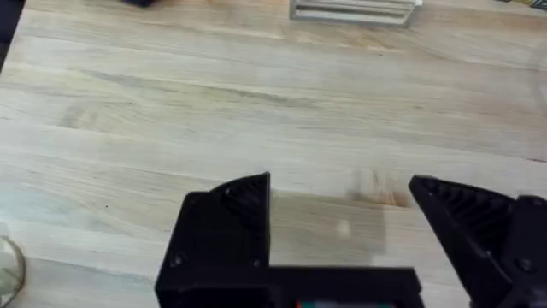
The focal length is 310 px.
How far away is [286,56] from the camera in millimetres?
477

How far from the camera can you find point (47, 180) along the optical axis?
0.445m

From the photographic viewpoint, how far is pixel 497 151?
17.12 inches

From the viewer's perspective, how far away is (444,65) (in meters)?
0.466

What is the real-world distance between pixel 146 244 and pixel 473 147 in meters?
0.471

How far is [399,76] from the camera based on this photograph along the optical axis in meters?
0.464

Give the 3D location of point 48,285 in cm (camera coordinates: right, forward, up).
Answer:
(-29.6, 41.4, -17.0)

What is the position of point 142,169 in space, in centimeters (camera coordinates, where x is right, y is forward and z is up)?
(-18.4, 44.4, -1.8)

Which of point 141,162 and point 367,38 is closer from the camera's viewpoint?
point 141,162

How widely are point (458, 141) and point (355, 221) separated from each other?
7.36 inches

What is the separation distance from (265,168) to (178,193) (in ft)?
0.415

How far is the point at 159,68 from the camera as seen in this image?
48.0cm

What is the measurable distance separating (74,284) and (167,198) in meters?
0.162

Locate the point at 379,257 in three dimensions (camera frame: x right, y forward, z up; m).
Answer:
(0.142, 0.409, -0.131)

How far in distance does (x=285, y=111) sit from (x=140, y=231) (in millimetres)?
263

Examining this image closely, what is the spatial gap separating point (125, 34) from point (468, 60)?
532mm

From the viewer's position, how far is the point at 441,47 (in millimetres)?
473

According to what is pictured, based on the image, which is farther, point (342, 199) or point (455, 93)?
point (455, 93)

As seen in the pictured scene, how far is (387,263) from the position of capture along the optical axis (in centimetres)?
40.8

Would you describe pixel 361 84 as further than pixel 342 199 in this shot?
Yes

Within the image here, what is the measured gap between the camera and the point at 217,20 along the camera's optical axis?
496 millimetres
